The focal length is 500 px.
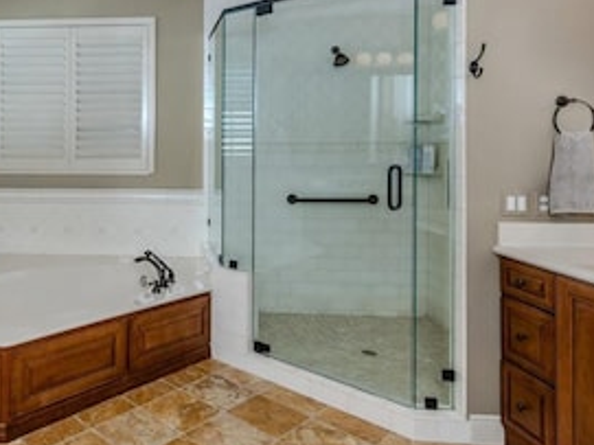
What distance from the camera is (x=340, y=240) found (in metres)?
3.64

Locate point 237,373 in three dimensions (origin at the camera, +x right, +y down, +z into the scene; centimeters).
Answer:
(-40, 85, 306)

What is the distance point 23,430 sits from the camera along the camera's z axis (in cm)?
219

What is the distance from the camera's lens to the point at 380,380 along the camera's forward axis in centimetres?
284

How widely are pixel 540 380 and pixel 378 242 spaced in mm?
1313

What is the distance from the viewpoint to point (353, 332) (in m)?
3.40

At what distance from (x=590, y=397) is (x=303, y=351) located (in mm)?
1375

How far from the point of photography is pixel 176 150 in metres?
3.59

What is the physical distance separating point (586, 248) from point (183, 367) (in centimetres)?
209

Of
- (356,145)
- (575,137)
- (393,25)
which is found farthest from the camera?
(356,145)

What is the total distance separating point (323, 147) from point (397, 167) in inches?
23.8

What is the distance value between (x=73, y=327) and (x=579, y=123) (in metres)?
2.48

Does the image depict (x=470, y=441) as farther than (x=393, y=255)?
No

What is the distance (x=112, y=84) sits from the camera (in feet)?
11.2

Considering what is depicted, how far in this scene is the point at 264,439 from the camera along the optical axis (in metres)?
2.44

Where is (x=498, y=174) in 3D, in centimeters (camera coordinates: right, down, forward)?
(83, -25, 246)

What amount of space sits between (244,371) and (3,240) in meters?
2.00

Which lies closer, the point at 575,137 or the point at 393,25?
the point at 575,137

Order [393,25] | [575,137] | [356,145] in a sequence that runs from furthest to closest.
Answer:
[356,145]
[393,25]
[575,137]

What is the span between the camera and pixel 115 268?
3.31m

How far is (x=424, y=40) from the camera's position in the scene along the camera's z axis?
2689 millimetres

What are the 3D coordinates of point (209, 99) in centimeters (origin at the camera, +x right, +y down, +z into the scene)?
(-67, -91, 352)
